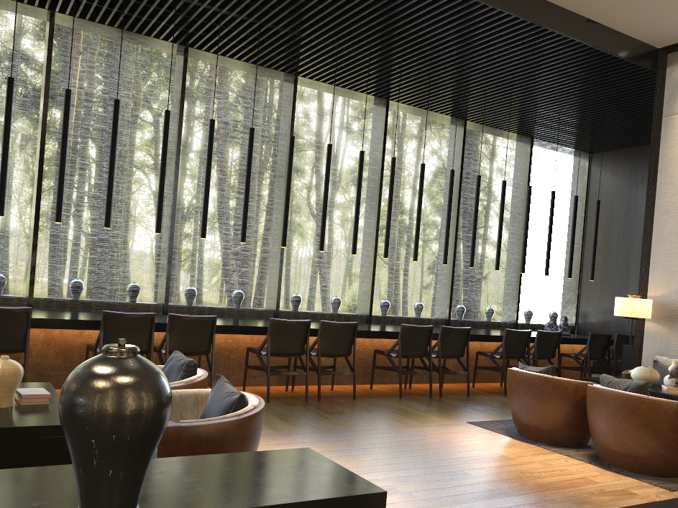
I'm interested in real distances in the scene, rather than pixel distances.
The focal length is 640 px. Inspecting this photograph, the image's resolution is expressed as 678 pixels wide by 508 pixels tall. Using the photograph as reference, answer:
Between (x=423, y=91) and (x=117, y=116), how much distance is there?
4.35 metres

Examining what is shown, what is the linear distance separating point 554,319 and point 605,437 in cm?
460

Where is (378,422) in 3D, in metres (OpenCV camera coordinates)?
(0.36, 1.52, 5.65)

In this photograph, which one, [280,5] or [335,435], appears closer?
[335,435]

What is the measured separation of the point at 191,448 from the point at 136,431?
1.10m

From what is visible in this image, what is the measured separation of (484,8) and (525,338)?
4.04 metres

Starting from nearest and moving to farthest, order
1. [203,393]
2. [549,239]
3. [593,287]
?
1. [203,393]
2. [549,239]
3. [593,287]

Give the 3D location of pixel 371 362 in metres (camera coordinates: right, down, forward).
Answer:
(0.40, 1.34, 7.81)

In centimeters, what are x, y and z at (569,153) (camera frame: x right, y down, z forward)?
(410, -179, 1148)

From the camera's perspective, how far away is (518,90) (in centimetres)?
854

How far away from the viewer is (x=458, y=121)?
1020cm

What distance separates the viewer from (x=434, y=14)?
6.50 m

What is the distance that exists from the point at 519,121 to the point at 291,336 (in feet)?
18.6

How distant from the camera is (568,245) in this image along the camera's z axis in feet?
37.7

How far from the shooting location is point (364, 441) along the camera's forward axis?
4.93 metres

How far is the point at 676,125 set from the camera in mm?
7136

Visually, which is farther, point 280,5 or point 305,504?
point 280,5

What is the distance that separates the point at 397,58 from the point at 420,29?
2.88ft

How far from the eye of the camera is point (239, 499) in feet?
6.45

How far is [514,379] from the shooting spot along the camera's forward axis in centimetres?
547

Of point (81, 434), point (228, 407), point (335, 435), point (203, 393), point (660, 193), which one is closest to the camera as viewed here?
point (81, 434)

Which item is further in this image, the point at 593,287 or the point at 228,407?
the point at 593,287

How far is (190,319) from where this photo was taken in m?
5.79
